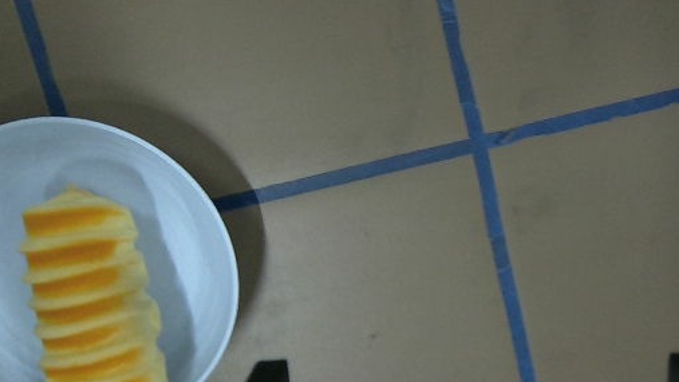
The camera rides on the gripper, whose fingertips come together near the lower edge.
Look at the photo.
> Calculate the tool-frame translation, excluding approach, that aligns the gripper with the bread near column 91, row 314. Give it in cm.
20.1 cm to the left / 5.7 cm down.
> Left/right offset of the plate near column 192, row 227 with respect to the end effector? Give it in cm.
16.0 cm to the left.
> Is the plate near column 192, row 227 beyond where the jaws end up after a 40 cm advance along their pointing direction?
No.
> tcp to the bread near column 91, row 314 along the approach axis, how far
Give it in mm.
Approx. 182 mm.
